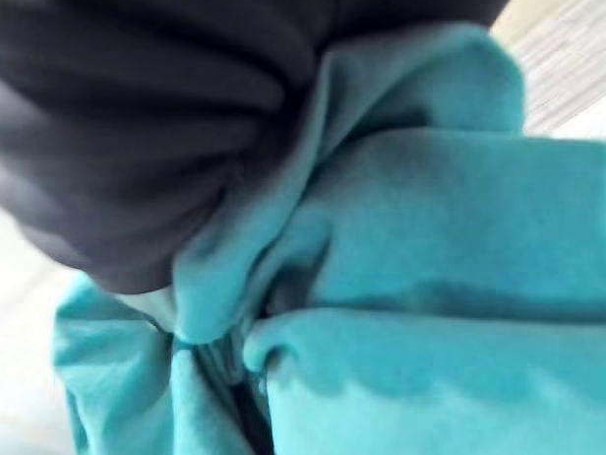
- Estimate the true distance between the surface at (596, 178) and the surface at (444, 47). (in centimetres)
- 4.4 cm
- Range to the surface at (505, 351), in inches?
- 2.8 in
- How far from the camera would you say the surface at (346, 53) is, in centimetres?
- 6.9 cm
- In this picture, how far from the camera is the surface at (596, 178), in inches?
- 2.8 in
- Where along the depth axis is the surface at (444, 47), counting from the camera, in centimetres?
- 7.2 cm
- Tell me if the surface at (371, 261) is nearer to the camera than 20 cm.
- Yes
